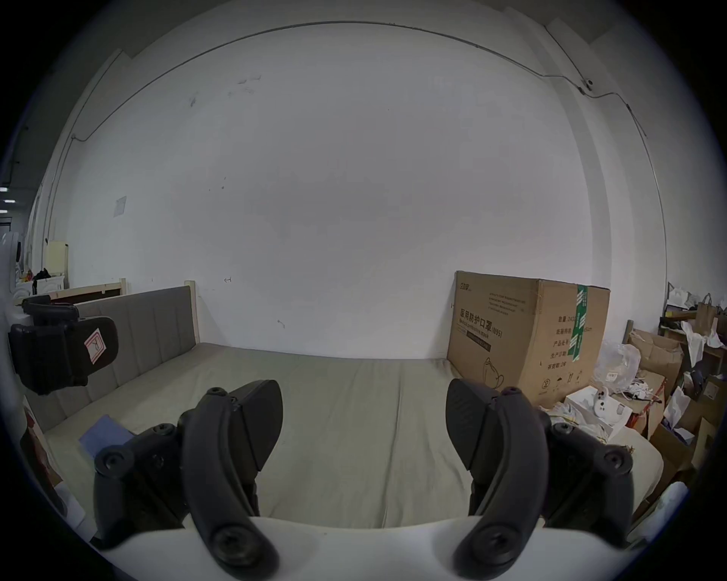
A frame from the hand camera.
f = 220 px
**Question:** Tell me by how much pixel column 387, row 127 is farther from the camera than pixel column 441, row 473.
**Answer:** 608 millimeters

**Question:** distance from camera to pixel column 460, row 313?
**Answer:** 1027 millimeters

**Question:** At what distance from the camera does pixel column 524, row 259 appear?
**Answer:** 1090 millimeters

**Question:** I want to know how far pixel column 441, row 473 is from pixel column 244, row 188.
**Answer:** 1479 millimeters

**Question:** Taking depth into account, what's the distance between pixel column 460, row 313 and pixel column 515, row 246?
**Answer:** 582 millimeters

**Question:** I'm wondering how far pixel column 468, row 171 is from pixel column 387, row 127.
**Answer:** 535 millimeters

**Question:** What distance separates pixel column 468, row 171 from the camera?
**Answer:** 1023 millimeters

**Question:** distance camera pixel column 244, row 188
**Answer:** 1002 millimeters

